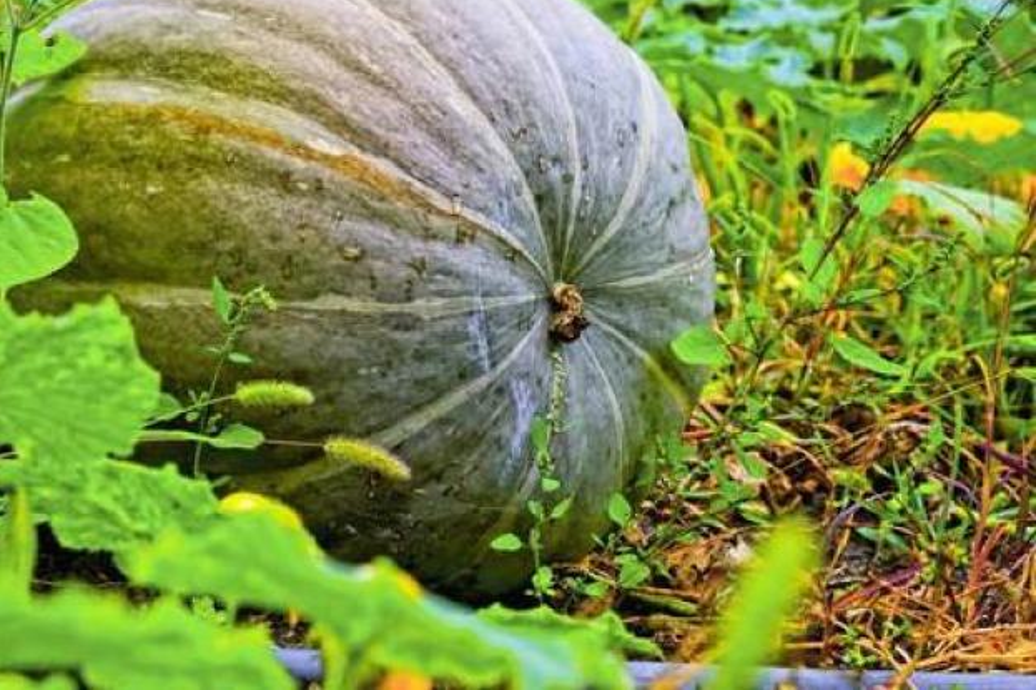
Prompt: Estimate the distance from the camera to the pale green pumpkin at (x=386, y=226).
Response: 1.53 m.

